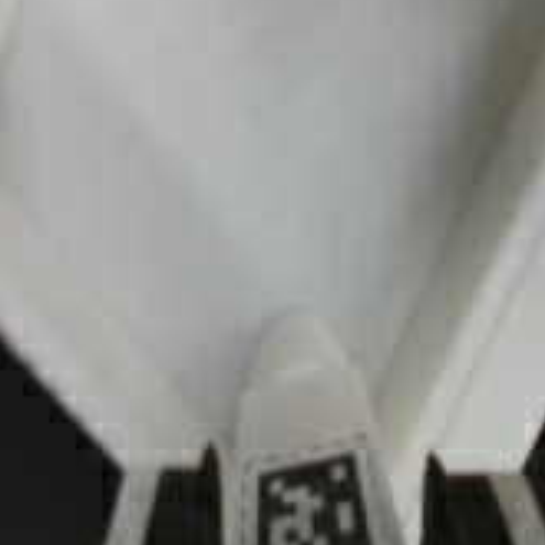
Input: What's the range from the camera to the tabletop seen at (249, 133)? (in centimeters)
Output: 14.6 cm
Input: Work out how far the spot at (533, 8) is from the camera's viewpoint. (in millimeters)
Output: 142 mm
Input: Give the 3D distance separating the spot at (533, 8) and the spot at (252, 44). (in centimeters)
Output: 7.9 cm
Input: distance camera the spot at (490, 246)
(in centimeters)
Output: 13.5 cm
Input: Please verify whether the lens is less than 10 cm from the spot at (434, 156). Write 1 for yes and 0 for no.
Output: 0
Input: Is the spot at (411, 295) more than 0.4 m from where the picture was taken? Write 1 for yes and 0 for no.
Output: 0
